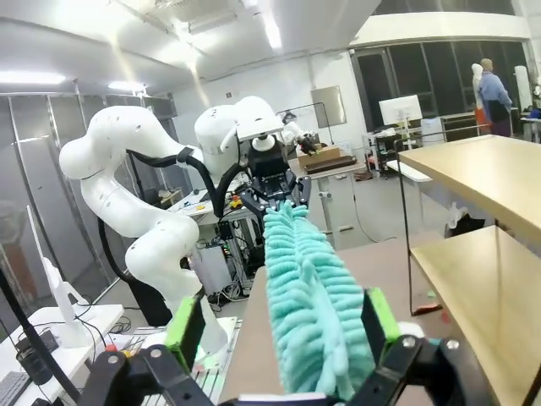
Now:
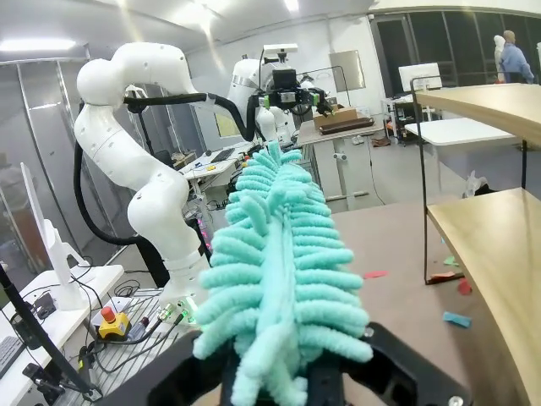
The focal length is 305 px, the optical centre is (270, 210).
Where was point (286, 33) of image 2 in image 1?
[269, 70]
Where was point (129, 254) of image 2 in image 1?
[118, 290]
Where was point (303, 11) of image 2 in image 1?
[286, 48]
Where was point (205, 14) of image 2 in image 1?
[191, 53]
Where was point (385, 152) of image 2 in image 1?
[368, 186]
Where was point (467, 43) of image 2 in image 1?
[445, 73]
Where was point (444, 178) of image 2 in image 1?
[426, 207]
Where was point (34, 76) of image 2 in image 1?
[24, 109]
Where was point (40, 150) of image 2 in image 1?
[30, 184]
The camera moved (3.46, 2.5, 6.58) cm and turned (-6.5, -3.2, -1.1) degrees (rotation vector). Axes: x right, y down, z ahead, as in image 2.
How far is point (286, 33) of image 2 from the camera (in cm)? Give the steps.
In image 1: (269, 70)
Lens distortion: too large to triangulate
Depth ≈ 517.5 cm
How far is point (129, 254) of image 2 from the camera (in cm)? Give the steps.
In image 1: (118, 290)
Lens distortion: too large to triangulate
Depth ≈ 328.2 cm
